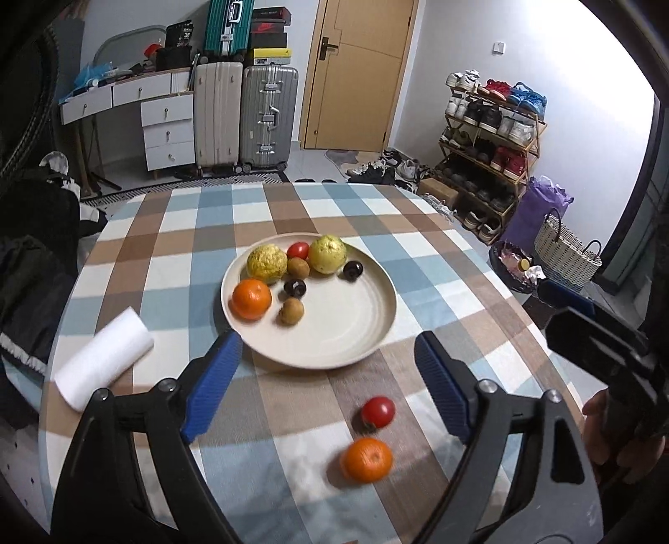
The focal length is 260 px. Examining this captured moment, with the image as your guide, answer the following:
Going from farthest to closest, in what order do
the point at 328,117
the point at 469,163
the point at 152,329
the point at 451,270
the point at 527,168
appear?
1. the point at 328,117
2. the point at 469,163
3. the point at 527,168
4. the point at 451,270
5. the point at 152,329

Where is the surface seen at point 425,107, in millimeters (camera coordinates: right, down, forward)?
(1061, -1699, 2284)

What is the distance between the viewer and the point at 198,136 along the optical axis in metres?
1.472

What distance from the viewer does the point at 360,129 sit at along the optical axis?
262.6 cm

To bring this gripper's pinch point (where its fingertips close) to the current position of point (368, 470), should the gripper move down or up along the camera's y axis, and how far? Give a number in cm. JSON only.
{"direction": "down", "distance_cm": 13.9}

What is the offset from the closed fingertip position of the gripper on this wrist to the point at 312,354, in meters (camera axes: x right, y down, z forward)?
(-0.018, 0.069, 0.146)

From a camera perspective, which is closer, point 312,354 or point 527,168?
point 312,354

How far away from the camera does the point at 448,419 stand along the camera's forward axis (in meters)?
0.073

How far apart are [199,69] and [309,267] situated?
1698 millimetres

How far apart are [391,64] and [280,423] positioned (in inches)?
125.37

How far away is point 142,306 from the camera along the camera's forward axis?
27.7 centimetres

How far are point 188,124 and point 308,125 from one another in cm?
134.1

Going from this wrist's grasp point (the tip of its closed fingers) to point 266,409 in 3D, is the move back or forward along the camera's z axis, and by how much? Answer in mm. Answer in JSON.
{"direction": "forward", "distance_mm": 90}

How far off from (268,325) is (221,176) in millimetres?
1709

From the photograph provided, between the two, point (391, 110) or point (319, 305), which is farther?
point (391, 110)

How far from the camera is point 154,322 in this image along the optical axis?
0.871 ft

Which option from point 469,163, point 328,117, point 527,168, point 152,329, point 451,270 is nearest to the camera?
point 152,329

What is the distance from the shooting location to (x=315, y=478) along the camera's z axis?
17.2cm

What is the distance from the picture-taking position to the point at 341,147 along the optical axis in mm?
2701

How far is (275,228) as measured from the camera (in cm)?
45.8

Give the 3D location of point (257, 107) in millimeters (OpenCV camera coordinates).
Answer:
(-488, -1069, 1483)

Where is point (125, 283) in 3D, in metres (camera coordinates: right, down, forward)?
(-0.306, 0.032, 0.296)

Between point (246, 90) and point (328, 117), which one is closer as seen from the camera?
point (246, 90)

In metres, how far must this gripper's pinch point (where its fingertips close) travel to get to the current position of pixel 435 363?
0.059

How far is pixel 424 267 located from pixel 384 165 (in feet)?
6.720

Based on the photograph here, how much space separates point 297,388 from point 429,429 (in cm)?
15.4

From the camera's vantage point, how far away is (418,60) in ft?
7.158
